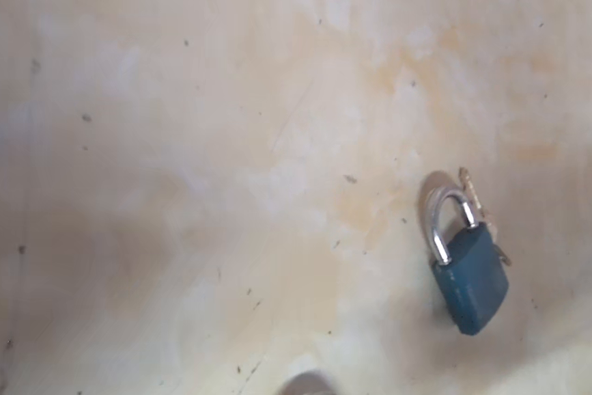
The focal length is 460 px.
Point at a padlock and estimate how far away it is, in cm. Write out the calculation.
Pixel: (470, 277)
Endpoints: (436, 188), (488, 320)
Span in pixels = √((488 − 436)² + (320 − 188)²) = 142 px
Real span ≈ 6.2 cm
Distance = focal length × real span ÷ span in pixels = 460 × 6.2 ÷ 142 = 20.1 cm
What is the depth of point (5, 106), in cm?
11.2
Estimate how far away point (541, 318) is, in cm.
27.2
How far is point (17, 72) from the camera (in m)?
0.114
